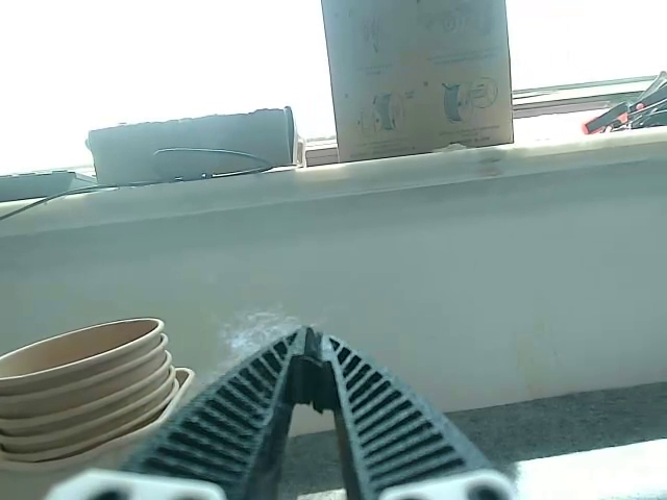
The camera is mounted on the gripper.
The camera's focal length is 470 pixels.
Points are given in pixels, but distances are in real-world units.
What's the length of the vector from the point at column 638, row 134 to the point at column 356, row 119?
28 cm
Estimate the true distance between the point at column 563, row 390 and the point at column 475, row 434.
13 cm
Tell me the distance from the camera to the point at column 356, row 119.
51 cm
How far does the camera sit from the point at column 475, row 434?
46 cm
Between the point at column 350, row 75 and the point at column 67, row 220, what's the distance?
31 cm
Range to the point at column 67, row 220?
44 cm
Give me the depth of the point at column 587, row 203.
49 cm
